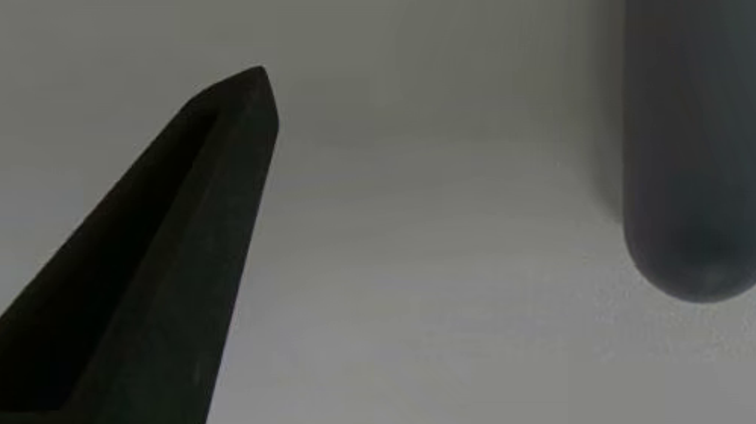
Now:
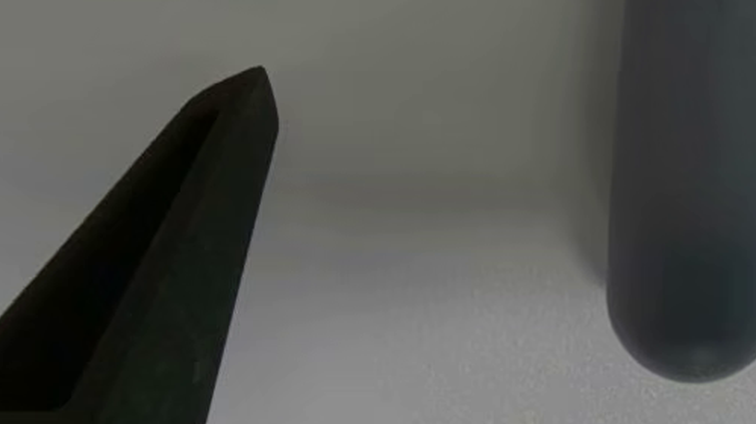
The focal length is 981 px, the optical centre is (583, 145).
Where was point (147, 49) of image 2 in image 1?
[196, 23]
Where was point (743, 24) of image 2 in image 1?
out of view
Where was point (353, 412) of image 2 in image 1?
[397, 349]
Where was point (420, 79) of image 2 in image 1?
[443, 39]
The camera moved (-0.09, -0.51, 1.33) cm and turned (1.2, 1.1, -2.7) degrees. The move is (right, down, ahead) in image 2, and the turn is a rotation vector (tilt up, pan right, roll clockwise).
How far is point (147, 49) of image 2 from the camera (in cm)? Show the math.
Same point in image 1: (196, 23)
Lens distortion: small
With the camera's turn undone = (196, 23) rotated by (-1.2, -1.1, 2.7) degrees = (181, 24)
Shift in x = 181 - 147 = 34 px
Pixels from centre = 181 - 583 = -402 px
Depth = (focal length * move right - pixels from centre * move ahead) / shift = (981 * (-0.09) - (-402) * 1.33) / 34 = (-88.29 - (-534.66)) / 34 = 446.37 / 34 = 13.1 cm
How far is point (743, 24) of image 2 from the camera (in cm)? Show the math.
Same point in image 1: out of view, so can't triangulate
Depth ~ 11.6 cm
